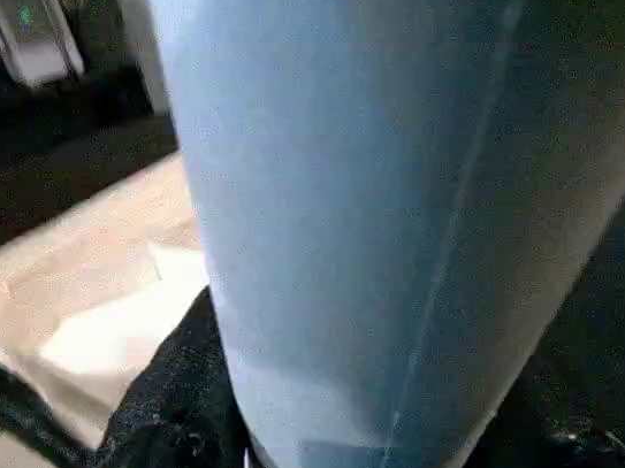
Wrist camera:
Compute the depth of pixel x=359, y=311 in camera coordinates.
5.0 centimetres.
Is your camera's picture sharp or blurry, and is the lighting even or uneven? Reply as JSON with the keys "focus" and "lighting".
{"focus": "blurry", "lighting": "uneven"}
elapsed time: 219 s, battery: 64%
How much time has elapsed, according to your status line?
The elapsed time is 219 seconds.
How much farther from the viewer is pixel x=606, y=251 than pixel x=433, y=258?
36.1 centimetres.
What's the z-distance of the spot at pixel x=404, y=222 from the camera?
4.4 centimetres.
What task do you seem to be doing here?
Unclear; perhaps handling a tapered object
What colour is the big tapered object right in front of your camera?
Light blue
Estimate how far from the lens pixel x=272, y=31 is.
3.7 centimetres.
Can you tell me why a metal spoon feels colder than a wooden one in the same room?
Metal conducts heat away from the hand faster than wood does, so it feels colder.
